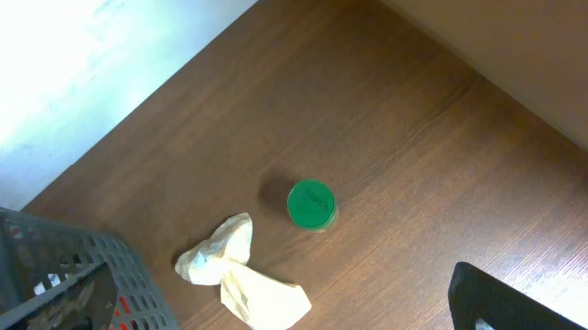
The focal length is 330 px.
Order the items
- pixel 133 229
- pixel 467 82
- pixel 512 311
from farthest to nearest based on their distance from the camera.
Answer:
1. pixel 133 229
2. pixel 467 82
3. pixel 512 311

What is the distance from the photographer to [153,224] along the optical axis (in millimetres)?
563

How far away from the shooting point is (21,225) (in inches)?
13.46

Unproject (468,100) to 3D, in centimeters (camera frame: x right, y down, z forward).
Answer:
(27.6, -10.3, 51.6)

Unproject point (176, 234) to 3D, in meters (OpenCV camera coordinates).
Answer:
(-0.202, 0.120, 0.551)

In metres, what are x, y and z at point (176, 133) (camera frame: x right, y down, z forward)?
(-0.223, -0.060, 0.605)

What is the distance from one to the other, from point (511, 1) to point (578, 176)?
0.856 ft

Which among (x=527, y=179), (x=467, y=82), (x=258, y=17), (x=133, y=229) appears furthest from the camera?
(x=258, y=17)

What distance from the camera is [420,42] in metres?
0.557

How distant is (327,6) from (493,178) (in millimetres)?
418

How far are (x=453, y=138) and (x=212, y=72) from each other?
1.466 feet

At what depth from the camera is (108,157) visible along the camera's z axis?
620 millimetres

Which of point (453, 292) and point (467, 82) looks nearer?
point (453, 292)

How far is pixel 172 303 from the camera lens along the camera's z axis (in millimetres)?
521

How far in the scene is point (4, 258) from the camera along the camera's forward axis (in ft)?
0.920

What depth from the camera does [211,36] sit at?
2.089ft

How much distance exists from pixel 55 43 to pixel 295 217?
0.422m

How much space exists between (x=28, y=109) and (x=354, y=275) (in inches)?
22.23

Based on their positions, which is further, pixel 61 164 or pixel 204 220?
pixel 61 164

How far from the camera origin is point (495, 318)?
76 millimetres

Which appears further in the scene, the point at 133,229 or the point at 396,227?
the point at 133,229

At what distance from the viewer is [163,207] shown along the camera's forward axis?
0.568m

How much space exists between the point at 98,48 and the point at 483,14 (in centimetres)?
57.1
